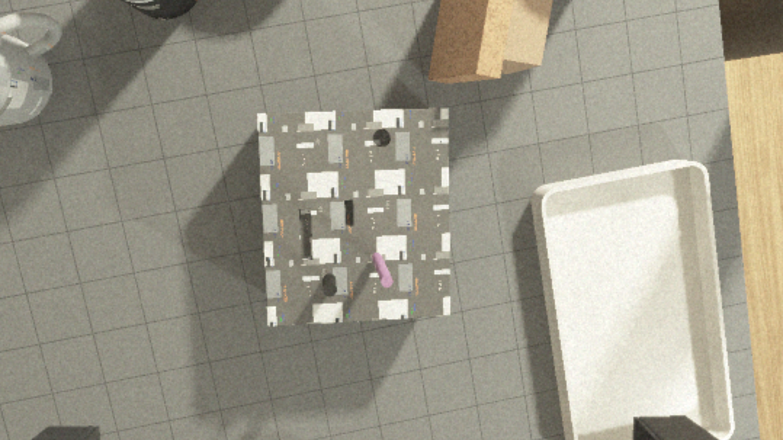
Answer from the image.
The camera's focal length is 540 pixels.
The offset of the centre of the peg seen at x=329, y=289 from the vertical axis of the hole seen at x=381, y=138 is 4.6 inches.
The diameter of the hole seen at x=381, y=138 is 0.5 inches.
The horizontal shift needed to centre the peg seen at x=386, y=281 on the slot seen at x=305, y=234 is 2.3 inches.
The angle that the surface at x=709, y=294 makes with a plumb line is 2°.
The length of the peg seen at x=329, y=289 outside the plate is 1.0 inches.
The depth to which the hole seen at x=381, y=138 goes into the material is 0.4 inches.
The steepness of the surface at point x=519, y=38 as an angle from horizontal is 0°.
